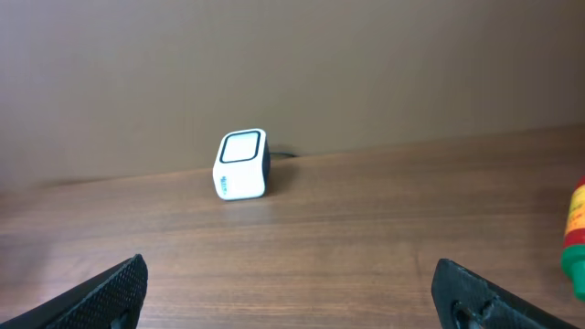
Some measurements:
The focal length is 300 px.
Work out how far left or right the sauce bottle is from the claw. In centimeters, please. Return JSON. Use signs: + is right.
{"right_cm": 25.4}
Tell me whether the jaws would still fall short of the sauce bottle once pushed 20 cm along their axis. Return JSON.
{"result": false}
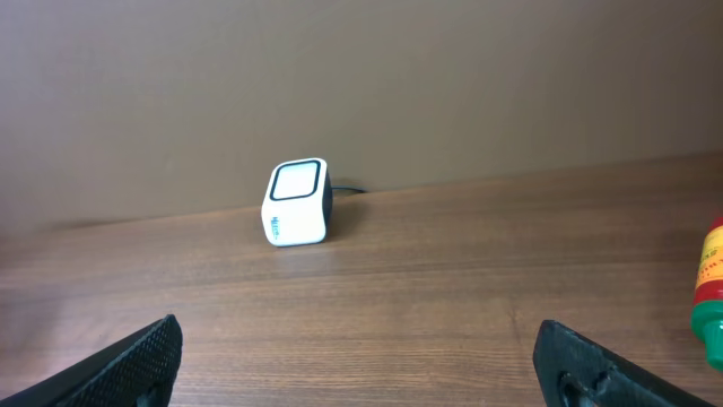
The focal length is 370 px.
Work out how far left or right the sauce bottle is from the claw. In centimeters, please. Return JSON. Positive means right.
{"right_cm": 25.2}
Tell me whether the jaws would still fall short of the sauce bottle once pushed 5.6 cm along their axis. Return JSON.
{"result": true}
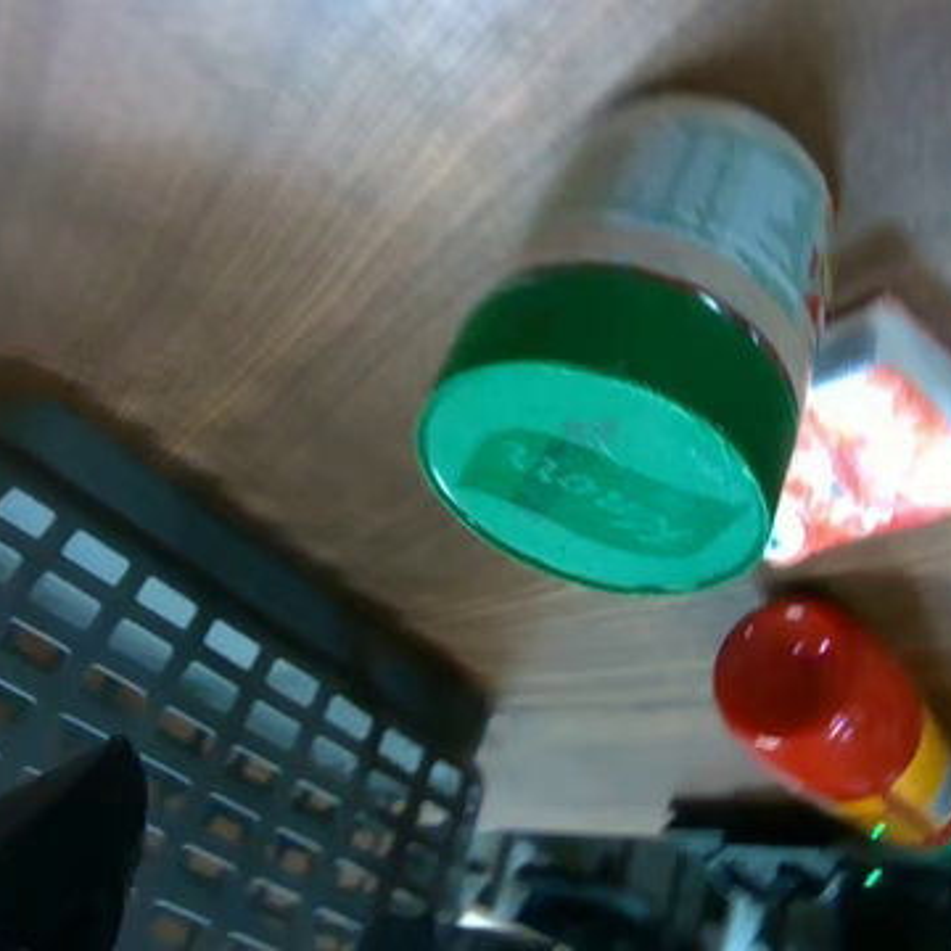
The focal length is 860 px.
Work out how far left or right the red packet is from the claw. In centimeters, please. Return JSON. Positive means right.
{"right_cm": 8.0}
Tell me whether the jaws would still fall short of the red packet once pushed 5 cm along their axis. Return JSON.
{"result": true}
